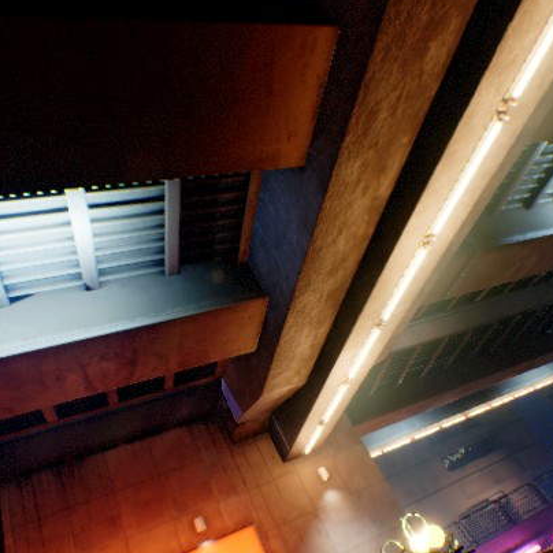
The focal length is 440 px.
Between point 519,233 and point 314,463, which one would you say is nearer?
point 519,233

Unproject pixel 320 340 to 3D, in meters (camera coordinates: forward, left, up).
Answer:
(10.99, -1.12, -1.65)

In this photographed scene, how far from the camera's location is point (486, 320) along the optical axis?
22.8 metres

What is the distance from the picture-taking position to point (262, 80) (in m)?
6.55

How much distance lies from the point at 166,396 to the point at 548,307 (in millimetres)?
22472

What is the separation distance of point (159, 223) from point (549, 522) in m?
22.5

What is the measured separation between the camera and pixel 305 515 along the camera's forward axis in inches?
547

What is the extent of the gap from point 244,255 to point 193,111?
15.4 ft

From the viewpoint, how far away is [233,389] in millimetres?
13881

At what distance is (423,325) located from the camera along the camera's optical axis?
854 inches

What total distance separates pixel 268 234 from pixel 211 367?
270 inches

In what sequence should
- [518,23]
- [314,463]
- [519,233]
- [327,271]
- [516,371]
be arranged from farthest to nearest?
[516,371]
[314,463]
[519,233]
[327,271]
[518,23]

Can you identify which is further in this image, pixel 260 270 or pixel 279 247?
pixel 260 270

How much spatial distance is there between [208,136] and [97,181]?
1733 millimetres

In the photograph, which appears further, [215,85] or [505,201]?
[505,201]

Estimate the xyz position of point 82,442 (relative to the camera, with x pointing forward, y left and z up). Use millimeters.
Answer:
(14299, 6703, -5769)

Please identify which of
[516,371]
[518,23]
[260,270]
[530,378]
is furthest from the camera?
[530,378]

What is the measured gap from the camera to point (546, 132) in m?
10.5

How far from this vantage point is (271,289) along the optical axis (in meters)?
9.90

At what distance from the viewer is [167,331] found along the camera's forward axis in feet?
30.9

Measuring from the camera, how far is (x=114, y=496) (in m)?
13.2

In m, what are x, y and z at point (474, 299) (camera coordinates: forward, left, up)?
(19.79, -8.76, -1.11)

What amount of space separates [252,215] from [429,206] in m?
3.79
